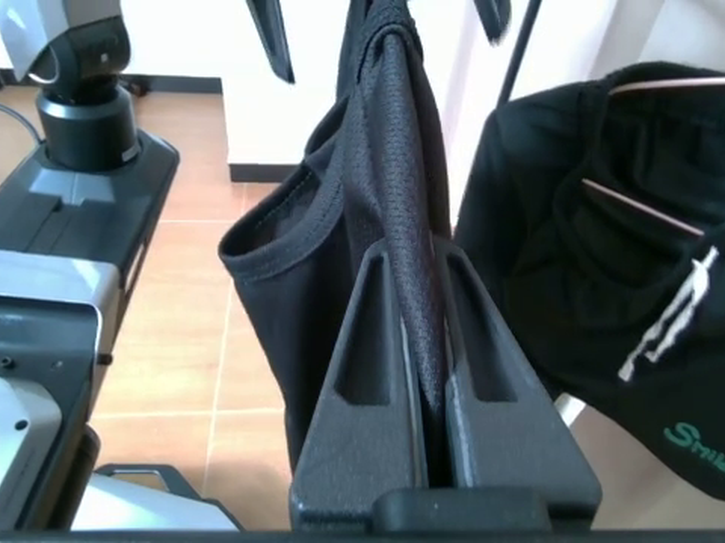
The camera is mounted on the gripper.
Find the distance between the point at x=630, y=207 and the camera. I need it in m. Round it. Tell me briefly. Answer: Measured from the camera, the point at x=630, y=207 is 0.46 m away.
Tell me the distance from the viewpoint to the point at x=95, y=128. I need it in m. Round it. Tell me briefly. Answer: In this image, the depth of the point at x=95, y=128 is roughly 0.47 m.
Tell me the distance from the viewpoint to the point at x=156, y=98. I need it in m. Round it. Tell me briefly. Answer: The distance from the camera to the point at x=156, y=98 is 2.29 m.
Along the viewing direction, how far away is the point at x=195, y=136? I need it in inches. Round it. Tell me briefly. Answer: The point at x=195, y=136 appears at a camera distance of 83 in.
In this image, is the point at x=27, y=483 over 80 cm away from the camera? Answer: no
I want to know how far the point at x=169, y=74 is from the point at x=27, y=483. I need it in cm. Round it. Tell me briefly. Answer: As the crow flies, the point at x=169, y=74 to the point at x=27, y=483 is 224 cm.
